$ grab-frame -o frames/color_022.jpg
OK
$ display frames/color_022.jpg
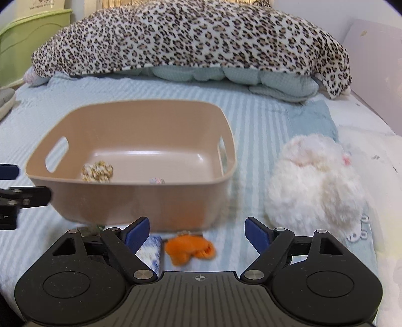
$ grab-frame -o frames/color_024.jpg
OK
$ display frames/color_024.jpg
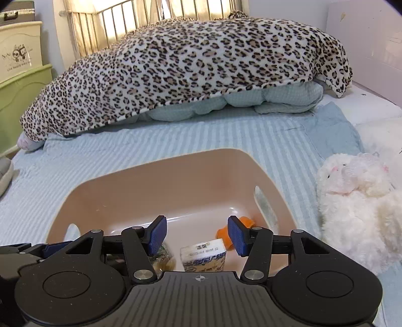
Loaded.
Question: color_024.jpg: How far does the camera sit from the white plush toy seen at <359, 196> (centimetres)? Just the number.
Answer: 19.9

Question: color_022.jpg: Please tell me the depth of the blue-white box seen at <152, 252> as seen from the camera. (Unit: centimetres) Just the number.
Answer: 22.6

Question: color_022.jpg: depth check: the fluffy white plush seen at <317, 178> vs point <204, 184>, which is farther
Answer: fluffy white plush seen at <317, 178>

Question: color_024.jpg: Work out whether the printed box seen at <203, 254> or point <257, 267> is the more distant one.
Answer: printed box seen at <203, 254>

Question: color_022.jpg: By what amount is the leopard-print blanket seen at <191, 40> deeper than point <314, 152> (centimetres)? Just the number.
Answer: 26.4

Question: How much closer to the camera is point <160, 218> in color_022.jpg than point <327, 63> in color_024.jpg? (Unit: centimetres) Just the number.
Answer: 24.4

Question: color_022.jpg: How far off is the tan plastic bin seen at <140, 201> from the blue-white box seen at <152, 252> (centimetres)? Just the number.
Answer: 7.9

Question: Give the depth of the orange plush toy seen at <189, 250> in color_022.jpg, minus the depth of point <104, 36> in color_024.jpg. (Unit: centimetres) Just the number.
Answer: -115.5

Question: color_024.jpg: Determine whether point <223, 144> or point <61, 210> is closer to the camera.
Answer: point <61, 210>

